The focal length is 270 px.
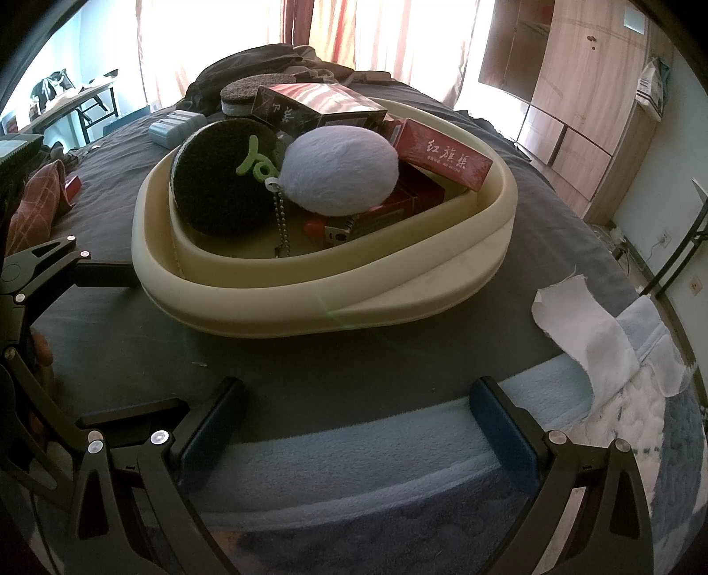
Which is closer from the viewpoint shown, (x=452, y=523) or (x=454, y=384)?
(x=452, y=523)

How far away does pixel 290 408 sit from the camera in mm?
132

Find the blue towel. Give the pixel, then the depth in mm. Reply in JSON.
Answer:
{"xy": [375, 460], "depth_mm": 118}

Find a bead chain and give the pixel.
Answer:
[281,215]

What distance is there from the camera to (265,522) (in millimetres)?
92

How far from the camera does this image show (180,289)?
3.64 inches

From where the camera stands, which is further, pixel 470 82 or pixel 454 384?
pixel 470 82

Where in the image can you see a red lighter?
[328,229]

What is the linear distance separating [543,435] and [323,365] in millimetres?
114

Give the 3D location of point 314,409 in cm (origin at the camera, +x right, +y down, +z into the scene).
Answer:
(-2.1, 5.5, 13.3)

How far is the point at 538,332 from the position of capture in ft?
0.57

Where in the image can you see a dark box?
[309, 106]

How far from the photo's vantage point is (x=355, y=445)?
12.2cm

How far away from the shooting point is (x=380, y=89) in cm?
50.3

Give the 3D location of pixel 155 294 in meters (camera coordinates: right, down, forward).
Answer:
(-0.084, -0.003, 0.094)

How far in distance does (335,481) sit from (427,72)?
2.32 metres

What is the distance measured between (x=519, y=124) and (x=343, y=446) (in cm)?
224.9

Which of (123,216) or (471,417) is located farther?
(123,216)

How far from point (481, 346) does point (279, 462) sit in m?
0.14

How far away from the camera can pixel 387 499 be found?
0.339 ft

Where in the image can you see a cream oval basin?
(319, 305)

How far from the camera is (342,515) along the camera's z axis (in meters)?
0.10

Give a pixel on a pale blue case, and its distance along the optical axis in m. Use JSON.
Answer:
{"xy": [176, 125], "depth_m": 0.285}
